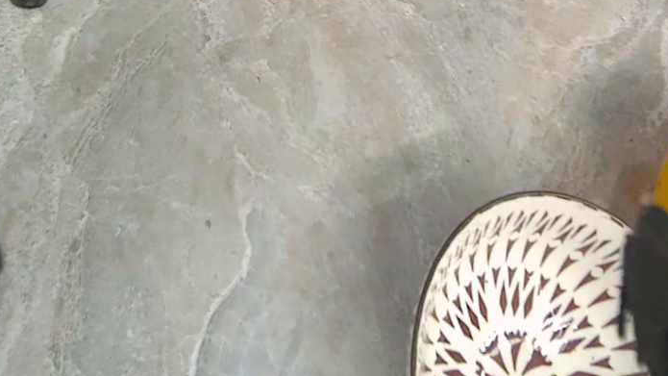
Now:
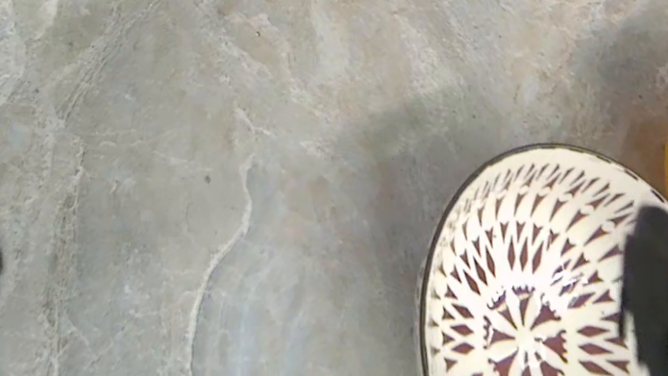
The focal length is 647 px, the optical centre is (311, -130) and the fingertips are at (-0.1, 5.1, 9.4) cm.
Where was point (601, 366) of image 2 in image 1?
out of view
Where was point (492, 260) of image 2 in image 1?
[484, 305]
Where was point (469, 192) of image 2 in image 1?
[460, 239]
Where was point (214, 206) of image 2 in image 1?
[215, 250]
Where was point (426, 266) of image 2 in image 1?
[419, 311]
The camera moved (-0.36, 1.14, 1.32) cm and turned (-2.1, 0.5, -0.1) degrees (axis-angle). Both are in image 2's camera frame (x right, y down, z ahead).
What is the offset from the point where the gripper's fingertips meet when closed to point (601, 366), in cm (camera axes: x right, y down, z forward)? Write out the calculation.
Match in image 1: out of view, so can't triangulate
Depth by eye ≈ 24.5 cm
Right of the camera ≈ 11.0 cm
Down from the camera ≈ 17.6 cm
From the fingertips = (right, down, depth) - fingertips = (11.0, 17.6, 24.5) - (-0.1, 5.1, 9.4) = (11.1, 12.5, 15.1) cm
Between the fingers? no
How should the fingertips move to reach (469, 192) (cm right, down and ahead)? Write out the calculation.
Match in image 1: (460, 239)
Lens distortion: small
With the camera's turn undone = (460, 239) rotated by (2.1, -0.5, 0.1) degrees = (451, 208)
Disparity in x = 451 - 469 = -18 px
Pixels from centre = 451 - 311 = 140 px
Depth = (focal length · move right - pixels from centre · move ahead) / disparity = (647 · (-0.36) - 140 · 1.32) / (-18) = (-232.92 - 184.8) / (-18) = -417.72 / (-18) = 23.2 cm
Right of the camera ≈ 5.7 cm
Down from the camera ≈ 10.8 cm
From the fingertips = (right, down, depth) - fingertips = (5.7, 10.8, 23.2) - (-0.1, 5.1, 9.4) = (5.8, 5.7, 13.8) cm
Between the fingers? no
